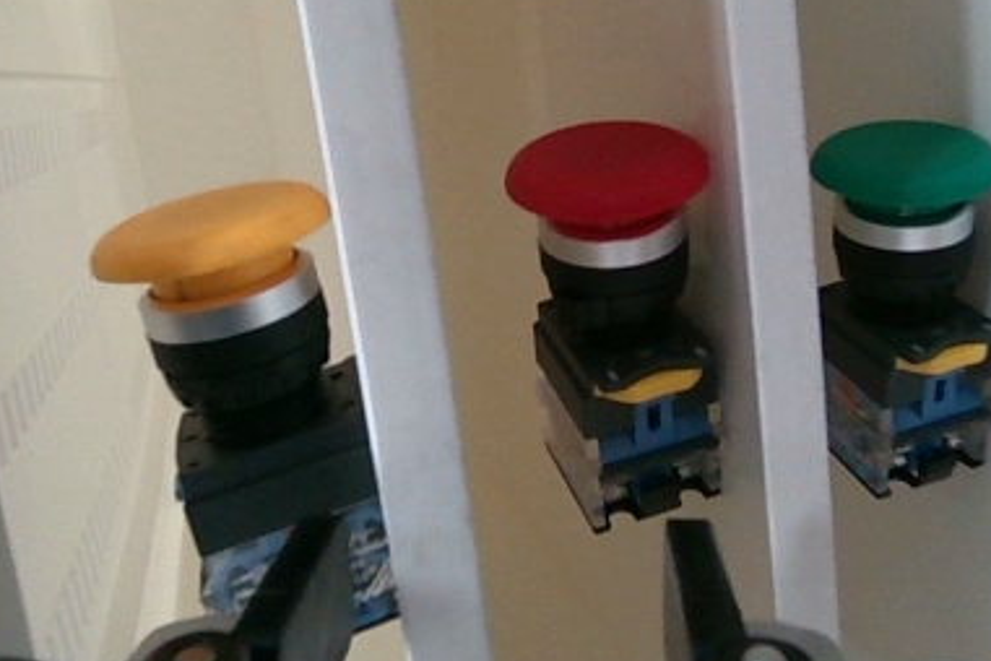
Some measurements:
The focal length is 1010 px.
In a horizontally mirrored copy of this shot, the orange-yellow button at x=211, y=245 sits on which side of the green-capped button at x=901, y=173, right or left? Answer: Right.
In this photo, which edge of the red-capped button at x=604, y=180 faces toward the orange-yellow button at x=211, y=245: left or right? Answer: Left.
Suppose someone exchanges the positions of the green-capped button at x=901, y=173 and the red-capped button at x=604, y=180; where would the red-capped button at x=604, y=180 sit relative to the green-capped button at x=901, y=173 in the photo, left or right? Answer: Right.
